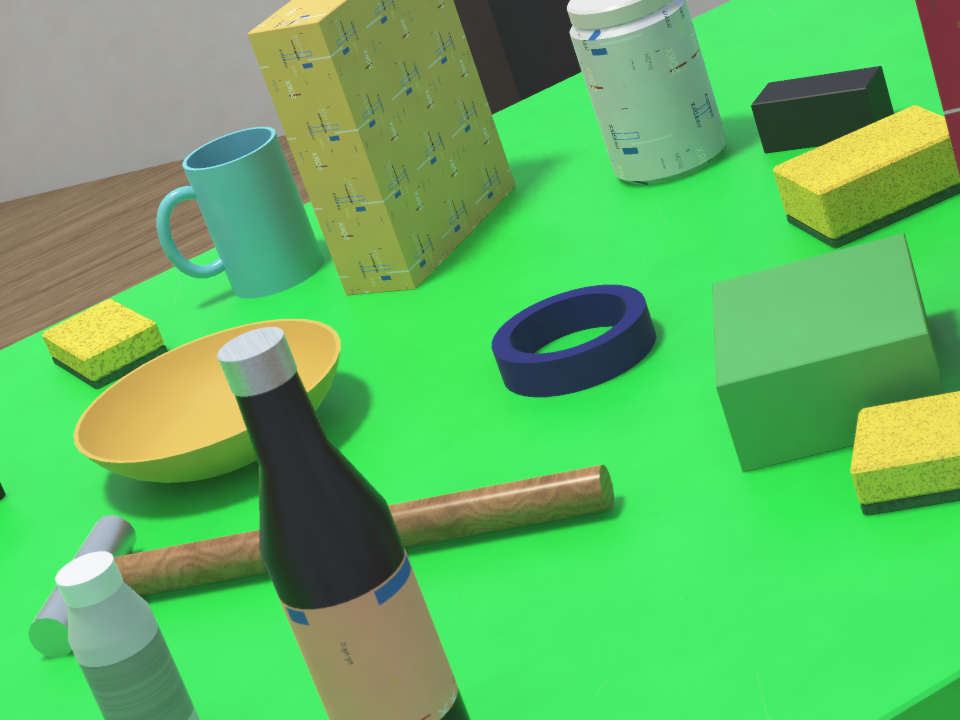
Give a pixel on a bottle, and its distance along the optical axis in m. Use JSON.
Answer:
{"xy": [335, 553], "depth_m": 0.991}

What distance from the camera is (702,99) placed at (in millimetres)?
1639

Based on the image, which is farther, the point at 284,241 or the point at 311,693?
the point at 284,241

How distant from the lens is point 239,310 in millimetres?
1698

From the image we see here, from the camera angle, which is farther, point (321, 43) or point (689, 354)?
point (321, 43)

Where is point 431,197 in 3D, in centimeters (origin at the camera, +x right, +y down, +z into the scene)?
(-3.5, -11.6, 164.6)

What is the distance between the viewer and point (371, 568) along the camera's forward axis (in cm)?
100.0

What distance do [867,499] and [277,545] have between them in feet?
1.04

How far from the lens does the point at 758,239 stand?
150.9 centimetres

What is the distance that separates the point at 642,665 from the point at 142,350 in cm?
66.0

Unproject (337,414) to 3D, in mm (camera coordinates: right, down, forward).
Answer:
(-91, 35, 1473)

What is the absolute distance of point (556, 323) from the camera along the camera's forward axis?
4.806 ft

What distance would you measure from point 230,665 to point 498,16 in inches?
61.45

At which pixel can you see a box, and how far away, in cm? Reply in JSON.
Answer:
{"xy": [820, 108], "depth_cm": 160.5}

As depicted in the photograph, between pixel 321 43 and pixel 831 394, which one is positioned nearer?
pixel 831 394

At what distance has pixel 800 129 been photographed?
1.62 metres

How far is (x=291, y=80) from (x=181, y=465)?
317mm

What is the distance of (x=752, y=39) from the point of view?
73.98 inches

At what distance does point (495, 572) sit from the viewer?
1224 millimetres
